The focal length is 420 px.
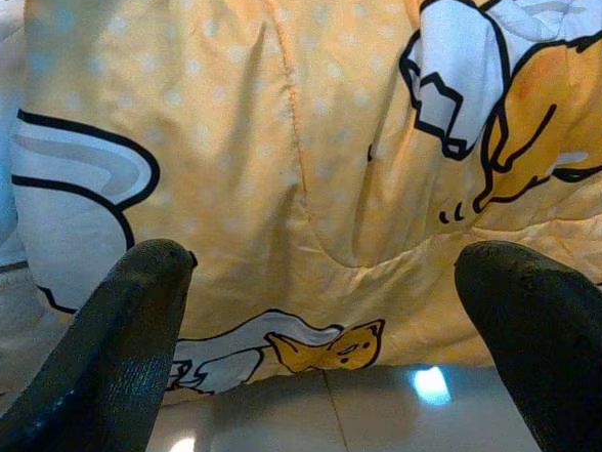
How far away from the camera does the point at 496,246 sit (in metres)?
0.092

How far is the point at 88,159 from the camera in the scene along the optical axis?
9.80 inches

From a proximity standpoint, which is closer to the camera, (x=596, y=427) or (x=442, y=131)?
(x=596, y=427)

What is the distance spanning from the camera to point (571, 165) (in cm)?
34.1

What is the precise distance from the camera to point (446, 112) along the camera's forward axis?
295 mm

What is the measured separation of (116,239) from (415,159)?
216mm

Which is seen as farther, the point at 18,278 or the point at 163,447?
the point at 163,447

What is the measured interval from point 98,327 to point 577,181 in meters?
0.393

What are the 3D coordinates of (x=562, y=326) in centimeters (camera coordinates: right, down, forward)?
(4.3, 1.7, 6.9)

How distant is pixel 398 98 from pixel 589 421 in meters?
0.251

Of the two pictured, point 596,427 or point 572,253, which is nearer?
point 596,427

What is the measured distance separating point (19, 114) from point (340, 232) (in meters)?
0.223

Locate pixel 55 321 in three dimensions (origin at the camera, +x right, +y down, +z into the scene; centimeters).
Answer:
(-20.8, 8.1, 34.7)

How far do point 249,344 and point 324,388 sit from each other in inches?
13.86

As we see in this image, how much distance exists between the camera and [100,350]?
6.0 centimetres

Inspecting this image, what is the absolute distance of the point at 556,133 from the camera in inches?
12.54

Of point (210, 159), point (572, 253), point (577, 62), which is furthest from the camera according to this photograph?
point (572, 253)

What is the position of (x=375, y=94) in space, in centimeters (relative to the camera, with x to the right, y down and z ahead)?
(5.0, -8.9, 28.1)

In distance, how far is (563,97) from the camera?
0.307 meters

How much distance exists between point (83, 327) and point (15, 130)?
234 millimetres

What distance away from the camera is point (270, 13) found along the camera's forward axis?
0.269 meters

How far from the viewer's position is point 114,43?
0.246 meters

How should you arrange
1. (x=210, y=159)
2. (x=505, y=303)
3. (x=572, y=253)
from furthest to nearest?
1. (x=572, y=253)
2. (x=210, y=159)
3. (x=505, y=303)
